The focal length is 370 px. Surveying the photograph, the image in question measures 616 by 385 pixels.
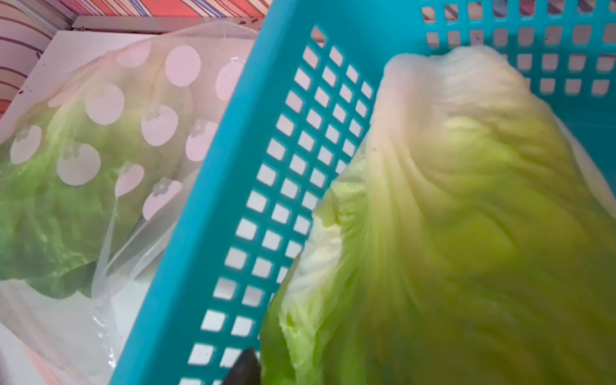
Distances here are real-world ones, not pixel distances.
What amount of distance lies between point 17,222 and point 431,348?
259mm

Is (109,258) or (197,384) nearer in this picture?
(197,384)

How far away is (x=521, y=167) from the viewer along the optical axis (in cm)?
10.3

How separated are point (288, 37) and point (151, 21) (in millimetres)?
397

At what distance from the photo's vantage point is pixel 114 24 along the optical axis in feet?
1.68

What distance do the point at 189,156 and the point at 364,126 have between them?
0.373 ft

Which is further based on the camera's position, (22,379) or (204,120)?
(22,379)

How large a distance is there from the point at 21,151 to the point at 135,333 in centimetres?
18.6

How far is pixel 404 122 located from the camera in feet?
0.41

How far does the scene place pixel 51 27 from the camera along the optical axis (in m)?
0.59

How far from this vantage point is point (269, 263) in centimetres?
16.1

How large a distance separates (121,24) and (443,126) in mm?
519

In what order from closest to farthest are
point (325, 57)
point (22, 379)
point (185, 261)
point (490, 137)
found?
point (490, 137), point (185, 261), point (325, 57), point (22, 379)

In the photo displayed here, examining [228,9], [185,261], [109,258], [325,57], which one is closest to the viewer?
[185,261]

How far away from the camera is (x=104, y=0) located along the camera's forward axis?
499mm

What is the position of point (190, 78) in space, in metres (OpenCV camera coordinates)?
(-0.077, -0.072, 0.247)

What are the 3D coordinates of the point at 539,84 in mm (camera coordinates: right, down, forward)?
(115, -50, 173)

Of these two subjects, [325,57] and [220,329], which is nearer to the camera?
[220,329]

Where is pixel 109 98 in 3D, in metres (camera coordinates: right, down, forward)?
(-0.129, -0.059, 0.250)

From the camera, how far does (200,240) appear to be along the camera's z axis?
13.4 cm

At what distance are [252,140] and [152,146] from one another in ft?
0.42

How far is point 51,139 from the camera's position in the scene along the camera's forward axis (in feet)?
0.82

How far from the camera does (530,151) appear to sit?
106mm
